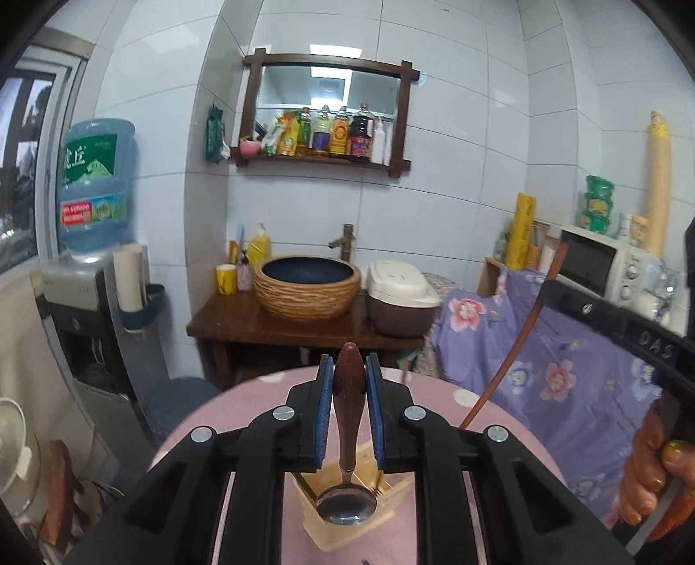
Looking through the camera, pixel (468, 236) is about 1248 mm away.
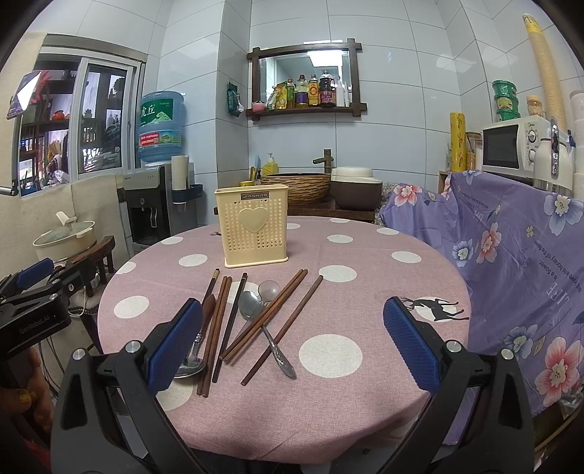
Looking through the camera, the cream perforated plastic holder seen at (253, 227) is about 431 mm away.
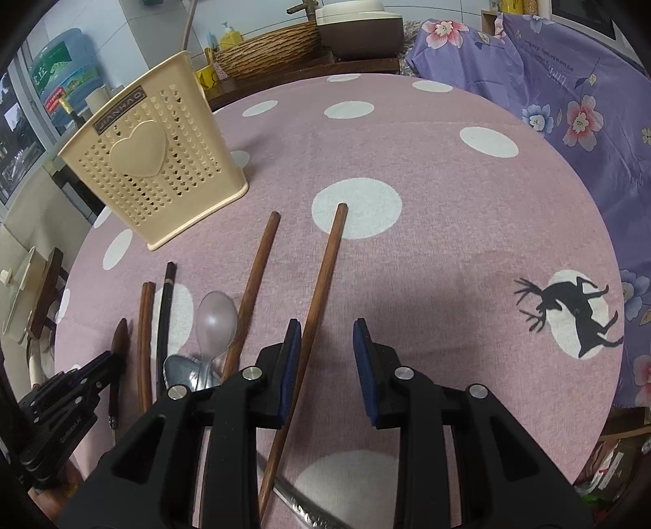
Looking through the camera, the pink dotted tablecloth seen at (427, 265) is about 151 mm away.
